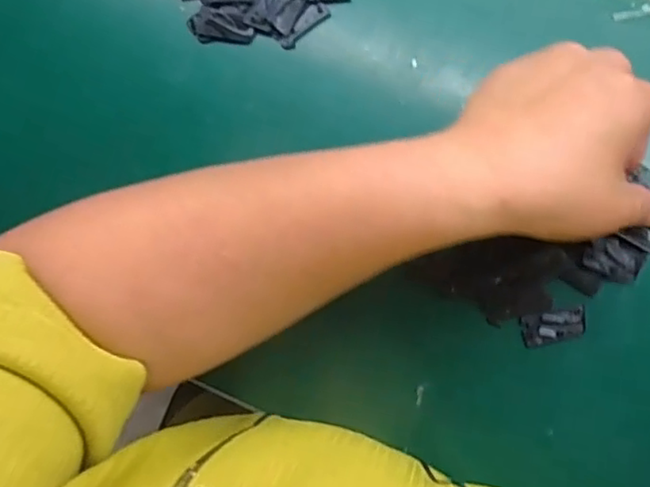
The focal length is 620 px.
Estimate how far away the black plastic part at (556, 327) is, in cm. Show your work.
Endpoints: (520, 334), (586, 318)
Real size ≈ 3.6 cm
Apparent size = √((586 - 520)² + (334 - 318)²) = 68 px
Distance from the camera = focal length × real size / apparent size = 620 × 3.6 / 68 = 32.8 cm
